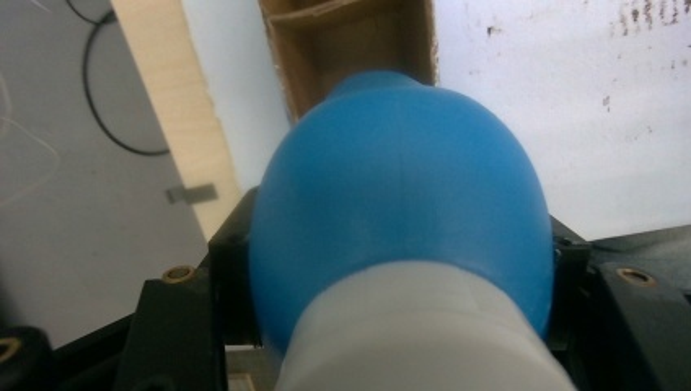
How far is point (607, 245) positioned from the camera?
0.521 metres

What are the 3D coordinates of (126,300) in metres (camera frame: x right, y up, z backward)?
(-0.828, -0.395, -1.325)

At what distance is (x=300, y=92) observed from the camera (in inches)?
10.28

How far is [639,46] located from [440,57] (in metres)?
0.192

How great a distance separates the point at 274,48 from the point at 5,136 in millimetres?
1381

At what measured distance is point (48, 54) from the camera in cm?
102.6

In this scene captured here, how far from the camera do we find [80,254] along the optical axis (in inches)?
50.17

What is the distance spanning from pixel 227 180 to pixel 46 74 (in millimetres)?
1020

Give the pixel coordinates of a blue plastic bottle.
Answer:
[400,212]

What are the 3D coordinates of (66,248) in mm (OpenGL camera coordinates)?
(-1011, -190, -1267)

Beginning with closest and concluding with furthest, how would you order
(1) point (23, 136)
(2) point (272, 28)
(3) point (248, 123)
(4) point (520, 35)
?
(2) point (272, 28) < (4) point (520, 35) < (3) point (248, 123) < (1) point (23, 136)

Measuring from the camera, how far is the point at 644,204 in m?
0.398

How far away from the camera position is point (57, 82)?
105.2cm

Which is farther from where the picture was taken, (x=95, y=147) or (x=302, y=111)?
(x=95, y=147)

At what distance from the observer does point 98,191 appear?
1180 millimetres

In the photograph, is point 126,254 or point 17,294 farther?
point 17,294

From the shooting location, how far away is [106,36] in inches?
39.15

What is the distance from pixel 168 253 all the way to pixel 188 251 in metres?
0.073
